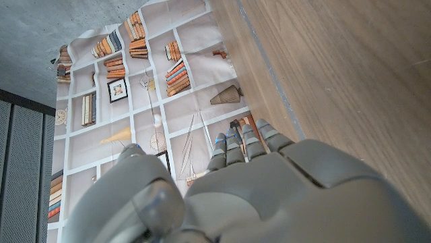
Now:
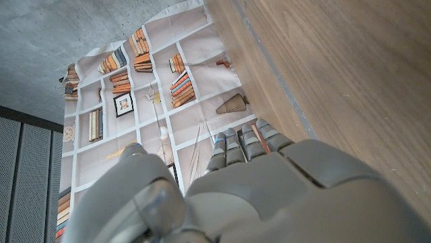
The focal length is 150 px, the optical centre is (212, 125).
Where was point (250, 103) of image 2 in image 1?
[244, 95]
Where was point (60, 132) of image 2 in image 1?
[52, 115]
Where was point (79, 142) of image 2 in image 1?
[72, 126]
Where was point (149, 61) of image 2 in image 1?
[144, 46]
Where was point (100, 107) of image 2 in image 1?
[94, 92]
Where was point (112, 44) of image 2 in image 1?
[107, 26]
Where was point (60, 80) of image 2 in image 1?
[52, 62]
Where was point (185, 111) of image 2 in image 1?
[179, 100]
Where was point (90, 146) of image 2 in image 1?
[83, 131]
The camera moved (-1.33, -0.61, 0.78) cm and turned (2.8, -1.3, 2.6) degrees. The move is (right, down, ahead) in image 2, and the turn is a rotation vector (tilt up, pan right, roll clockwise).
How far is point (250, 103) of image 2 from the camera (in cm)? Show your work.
Same point in image 1: (244, 95)
Lens distortion: small
With the camera's turn undone = (244, 95) rotated by (-2.8, 1.3, -2.6) degrees = (246, 101)
Parallax in x = 246 - 250 = -4 px, too small to triangulate
Depth by eye: about 58.2 cm
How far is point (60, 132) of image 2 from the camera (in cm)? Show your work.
Same point in image 1: (52, 115)
Lens distortion: small
With the camera's turn undone = (52, 115) rotated by (-2.8, 1.3, -2.6) degrees = (59, 130)
Parallax in y = 130 - 132 = -2 px, too small to triangulate
Depth by eye: about 133.7 cm
